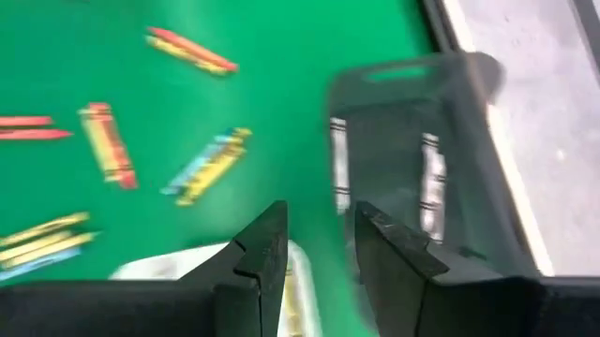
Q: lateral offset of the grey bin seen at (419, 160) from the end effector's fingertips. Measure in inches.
4.2 to the right
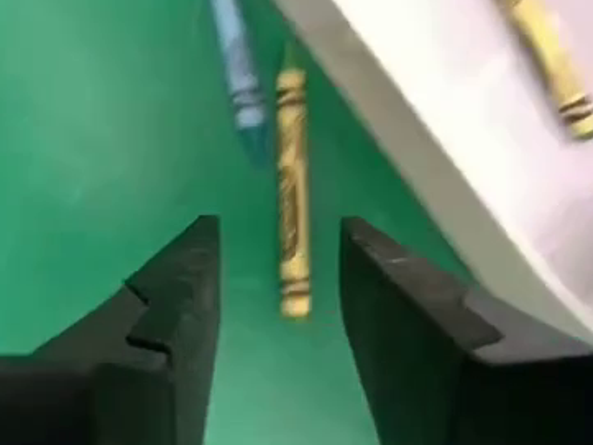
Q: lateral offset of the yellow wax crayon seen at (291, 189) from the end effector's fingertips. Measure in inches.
0.2 to the right
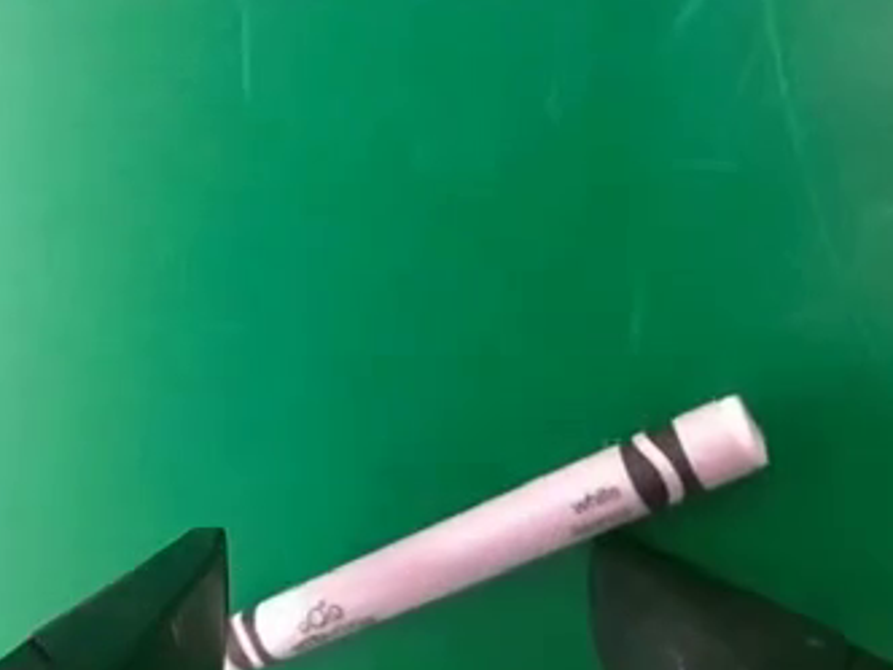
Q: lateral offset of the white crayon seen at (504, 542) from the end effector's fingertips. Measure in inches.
0.4 to the right
